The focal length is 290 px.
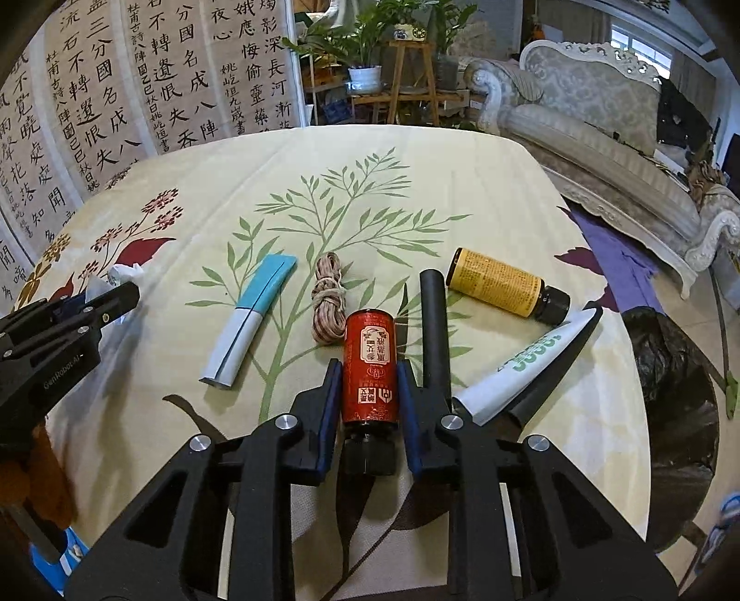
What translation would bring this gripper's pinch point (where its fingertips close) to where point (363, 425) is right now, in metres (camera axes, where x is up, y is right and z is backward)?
(-0.011, -0.004, 0.029)

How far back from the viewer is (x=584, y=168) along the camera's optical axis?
106.8 centimetres

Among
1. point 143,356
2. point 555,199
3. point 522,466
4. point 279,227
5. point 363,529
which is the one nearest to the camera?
point 522,466

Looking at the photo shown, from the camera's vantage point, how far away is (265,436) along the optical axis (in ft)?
0.23

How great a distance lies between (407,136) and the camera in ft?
1.05

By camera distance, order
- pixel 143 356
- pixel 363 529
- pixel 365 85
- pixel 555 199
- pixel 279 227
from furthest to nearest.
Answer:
pixel 365 85 → pixel 555 199 → pixel 279 227 → pixel 143 356 → pixel 363 529

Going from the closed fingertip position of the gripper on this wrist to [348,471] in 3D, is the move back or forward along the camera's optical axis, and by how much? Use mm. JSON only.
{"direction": "back", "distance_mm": 37}

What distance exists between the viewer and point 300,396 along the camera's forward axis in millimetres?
95

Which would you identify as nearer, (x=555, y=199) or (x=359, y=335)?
(x=359, y=335)

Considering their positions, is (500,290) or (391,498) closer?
(391,498)

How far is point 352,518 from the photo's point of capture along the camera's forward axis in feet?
0.29

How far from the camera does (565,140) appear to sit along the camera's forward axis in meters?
1.04

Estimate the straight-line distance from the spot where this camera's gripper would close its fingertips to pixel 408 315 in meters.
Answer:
0.04

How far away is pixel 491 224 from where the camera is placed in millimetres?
198

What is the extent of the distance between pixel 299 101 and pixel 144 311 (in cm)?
115.8

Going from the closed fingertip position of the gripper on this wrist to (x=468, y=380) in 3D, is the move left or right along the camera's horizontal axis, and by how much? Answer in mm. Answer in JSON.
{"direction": "right", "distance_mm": 45}

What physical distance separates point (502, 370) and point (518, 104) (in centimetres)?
174.2

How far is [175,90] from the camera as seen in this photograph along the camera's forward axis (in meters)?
0.59

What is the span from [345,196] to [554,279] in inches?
6.89

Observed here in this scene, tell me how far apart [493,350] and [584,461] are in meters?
0.08

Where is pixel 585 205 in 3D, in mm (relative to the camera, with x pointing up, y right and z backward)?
(511, 1173, -1176)

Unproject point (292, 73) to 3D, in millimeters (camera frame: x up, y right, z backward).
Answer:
(899, -312, -846)

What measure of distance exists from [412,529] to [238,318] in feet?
0.43

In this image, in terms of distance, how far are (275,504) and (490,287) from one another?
0.13 meters

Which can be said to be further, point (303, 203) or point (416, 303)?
point (303, 203)

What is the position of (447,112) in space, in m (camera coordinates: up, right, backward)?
(1.650, 0.673, -2.077)

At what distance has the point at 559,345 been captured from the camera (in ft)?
0.38
